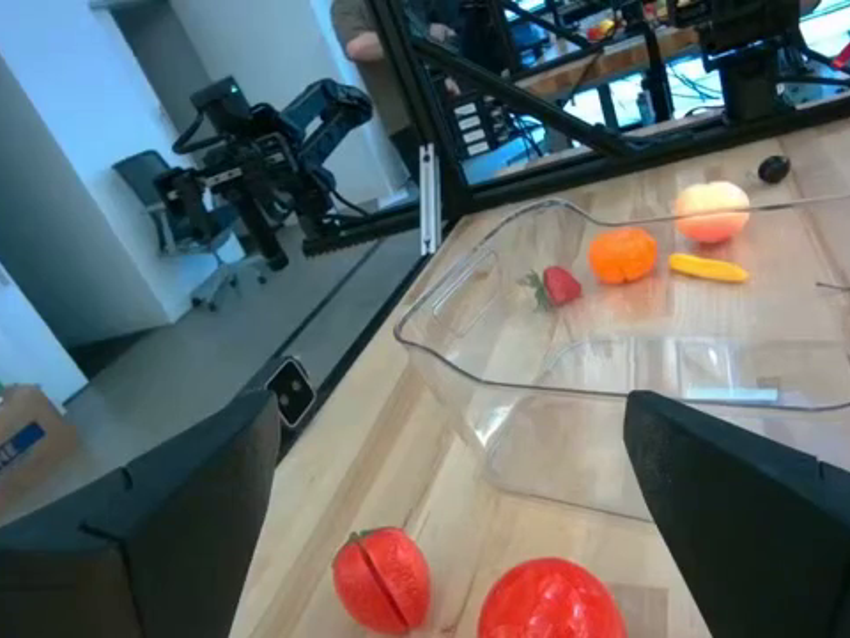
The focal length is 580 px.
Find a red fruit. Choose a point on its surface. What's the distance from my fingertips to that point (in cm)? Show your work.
Where the fingertips would meet: pixel (468, 415), depth ≈ 10.9 cm
Red fruit: pixel (383, 576), depth ≈ 25.8 cm
Forward = object depth - fingertip depth = 25.8 - 10.9 = 14.9 cm
Right of the fingertips ≈ -2.4 cm
Down from the fingertips ≈ 9.8 cm
Distance = √(forward² + right² + down²) = √(14.9² + (-2.4)² + 9.8²) = 18.0 cm
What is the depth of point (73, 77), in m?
3.025
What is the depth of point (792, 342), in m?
0.330
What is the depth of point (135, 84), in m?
3.348
